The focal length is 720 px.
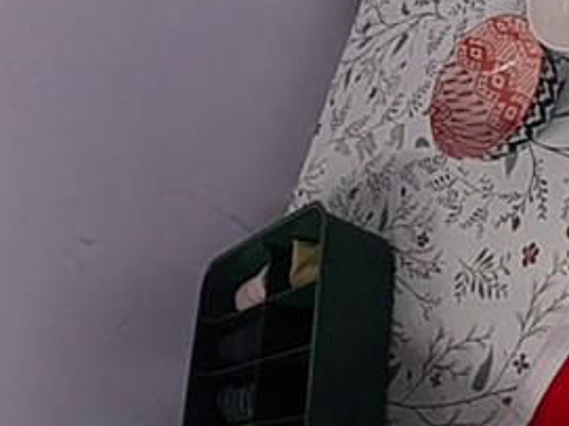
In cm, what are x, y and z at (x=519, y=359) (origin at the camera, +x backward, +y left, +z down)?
(-46.9, -16.1, 10.2)

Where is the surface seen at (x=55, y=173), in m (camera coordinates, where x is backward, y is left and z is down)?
(-0.792, 0.262, -0.044)

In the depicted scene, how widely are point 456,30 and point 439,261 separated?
0.762 feet

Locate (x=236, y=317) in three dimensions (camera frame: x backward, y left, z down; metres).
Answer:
(-0.719, 0.049, 0.106)

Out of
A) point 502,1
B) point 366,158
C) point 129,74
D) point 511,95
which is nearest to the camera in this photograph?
point 511,95

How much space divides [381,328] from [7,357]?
1.486 feet

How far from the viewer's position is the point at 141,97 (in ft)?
2.71

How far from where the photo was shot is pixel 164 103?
837 millimetres

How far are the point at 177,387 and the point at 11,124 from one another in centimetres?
38.1

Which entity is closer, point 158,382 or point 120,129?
point 120,129

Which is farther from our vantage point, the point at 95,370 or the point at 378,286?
the point at 95,370

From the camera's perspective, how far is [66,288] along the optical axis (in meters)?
0.81

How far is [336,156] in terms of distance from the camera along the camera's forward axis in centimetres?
78.4

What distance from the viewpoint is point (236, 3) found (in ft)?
2.82

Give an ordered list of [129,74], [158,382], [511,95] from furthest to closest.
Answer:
1. [158,382]
2. [129,74]
3. [511,95]

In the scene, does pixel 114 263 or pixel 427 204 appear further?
pixel 114 263

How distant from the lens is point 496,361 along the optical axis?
1.605 feet

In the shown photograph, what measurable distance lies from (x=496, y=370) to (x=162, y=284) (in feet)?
1.58

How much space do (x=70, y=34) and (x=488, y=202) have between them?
19.94 inches

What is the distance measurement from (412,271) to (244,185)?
339mm

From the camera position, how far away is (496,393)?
0.48 m

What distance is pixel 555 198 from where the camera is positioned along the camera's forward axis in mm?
486

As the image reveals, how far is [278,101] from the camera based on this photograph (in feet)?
2.95
